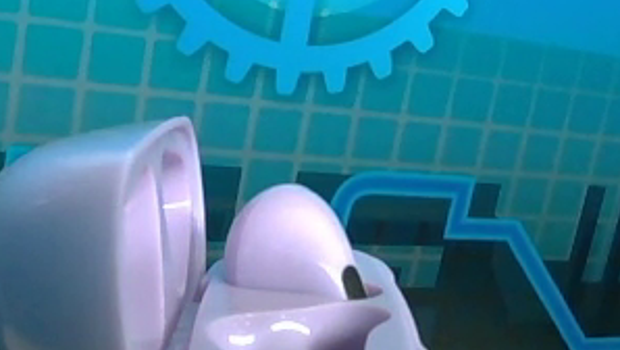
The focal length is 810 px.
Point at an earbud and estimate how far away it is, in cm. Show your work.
Position in the image: (286, 242)
Edges: (231, 230), (351, 246)
Size in pixels = √((351 − 231)² + (246 − 230)²) = 121 px
Real size ≈ 1.2 cm
Distance from the camera = focal length × real size ÷ size in pixels = 810 × 1.2 ÷ 121 = 8.0 cm
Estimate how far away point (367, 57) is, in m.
0.56
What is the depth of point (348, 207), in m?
0.58
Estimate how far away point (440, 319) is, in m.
0.64
